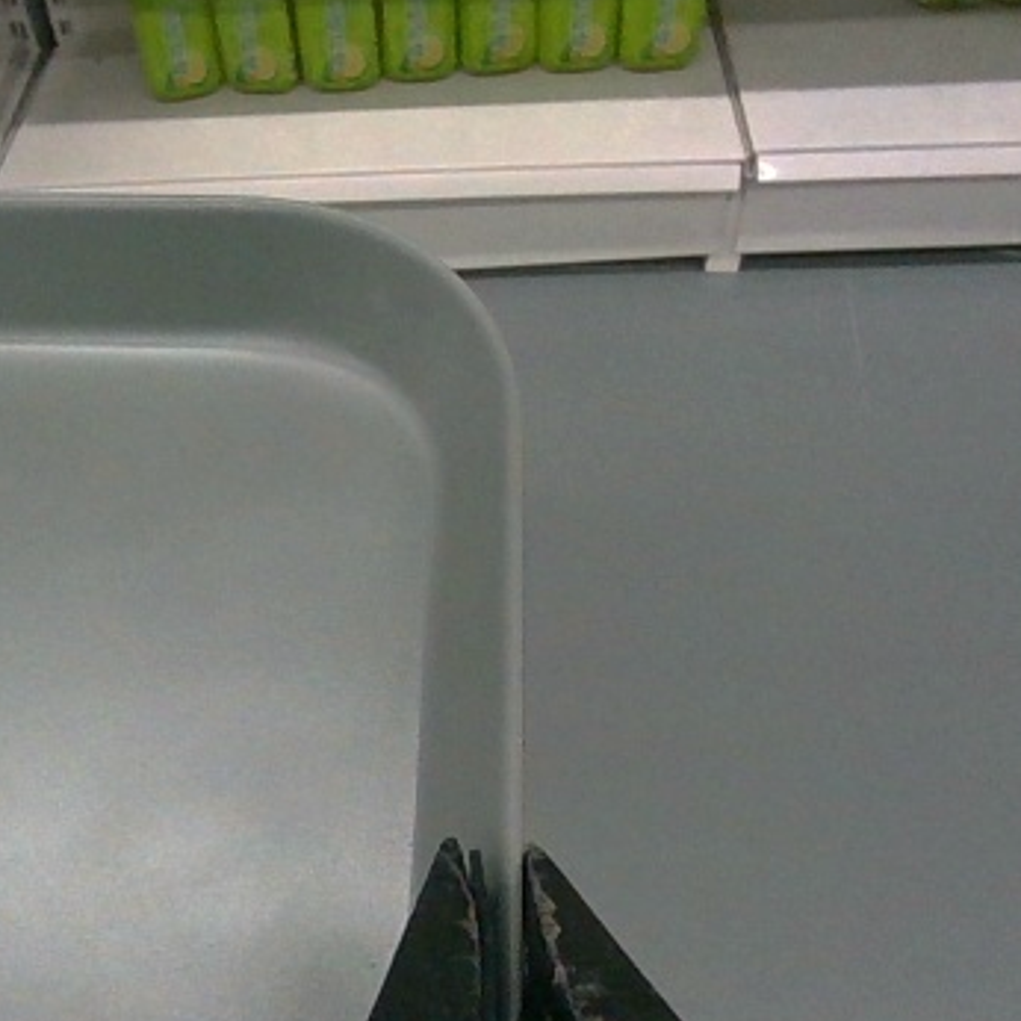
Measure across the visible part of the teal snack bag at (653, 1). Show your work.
Actual size ≈ 9.8 cm
Opposite edges: (624, 1), (706, 1)
Size in pixels = 706 - 624 = 82 px
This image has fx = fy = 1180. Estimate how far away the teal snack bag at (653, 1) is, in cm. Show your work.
Depth = focal length * actual size / size in pixels = 1180 * 9.8 / 82 = 141.0 cm
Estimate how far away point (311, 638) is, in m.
0.124
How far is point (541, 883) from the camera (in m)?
0.087
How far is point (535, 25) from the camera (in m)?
1.447
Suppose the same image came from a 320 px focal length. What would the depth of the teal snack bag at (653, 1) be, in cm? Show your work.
Depth = focal length * actual size / size in pixels = 320 * 9.8 / 82 = 38.2 cm
